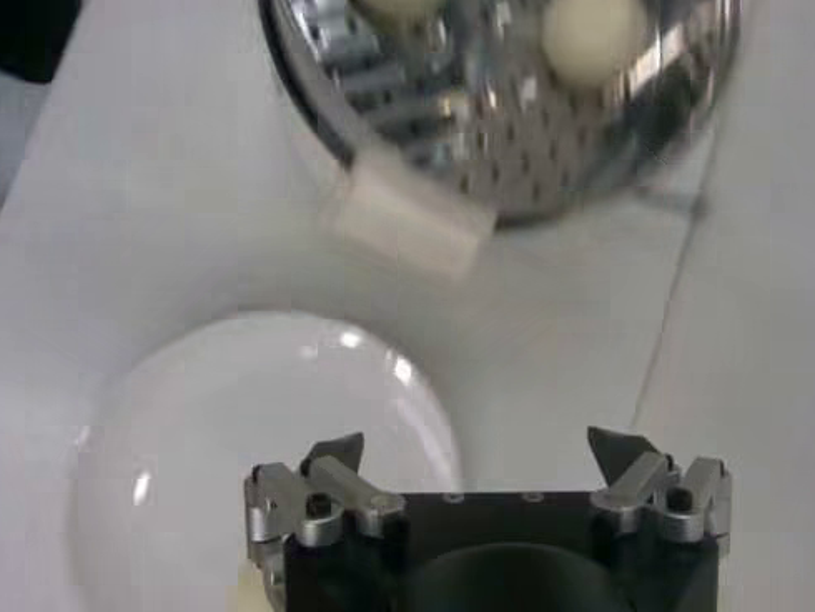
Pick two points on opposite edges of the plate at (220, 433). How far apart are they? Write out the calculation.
True size ~ 29.1 cm
Opposite edges: (78, 541), (411, 363)
Apparent size = sqrt((411 - 78)**2 + (541 - 363)**2) = 378 px
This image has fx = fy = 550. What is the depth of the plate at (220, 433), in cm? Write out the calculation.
Distance from the camera = focal length * true size / apparent size = 550 * 29.1 / 378 = 42.3 cm
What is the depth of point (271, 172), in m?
0.47
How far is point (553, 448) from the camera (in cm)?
54.2
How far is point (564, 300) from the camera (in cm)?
54.6
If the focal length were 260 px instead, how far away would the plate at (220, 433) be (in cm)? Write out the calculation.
Distance from the camera = focal length * true size / apparent size = 260 * 29.1 / 378 = 20.0 cm
